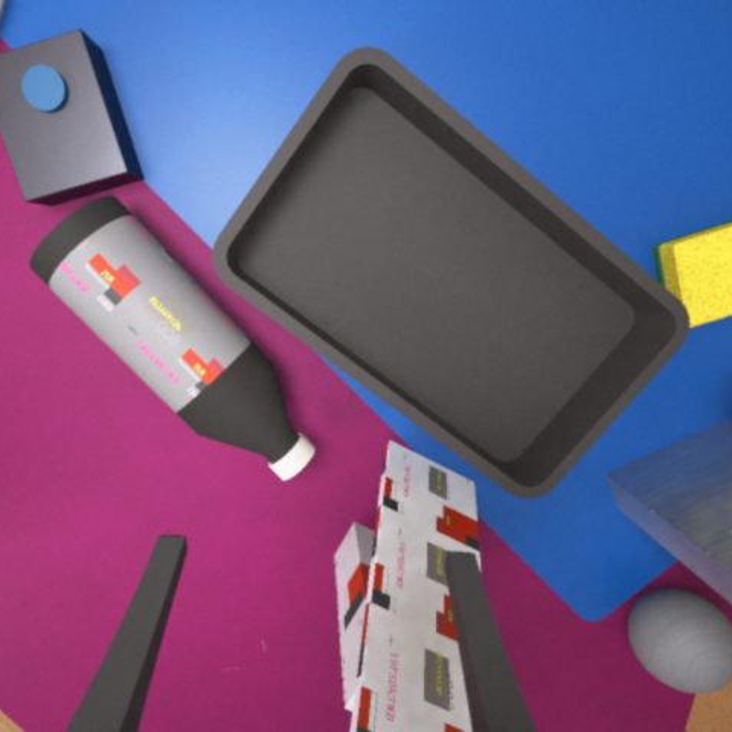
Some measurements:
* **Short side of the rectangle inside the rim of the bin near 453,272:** 13.7cm
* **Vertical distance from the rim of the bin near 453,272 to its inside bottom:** 4.2cm
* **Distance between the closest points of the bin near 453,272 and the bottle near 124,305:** 1.5cm
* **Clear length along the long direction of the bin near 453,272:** 24.3cm
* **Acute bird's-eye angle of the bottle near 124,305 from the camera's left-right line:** 49 deg
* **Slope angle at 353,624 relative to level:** 90 deg
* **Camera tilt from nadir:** 13 deg
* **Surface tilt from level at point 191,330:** 33 deg
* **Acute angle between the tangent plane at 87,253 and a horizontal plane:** 12 deg
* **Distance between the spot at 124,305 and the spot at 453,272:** 20.6cm
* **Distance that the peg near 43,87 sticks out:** 0.6cm
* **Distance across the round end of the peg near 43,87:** 2.3cm
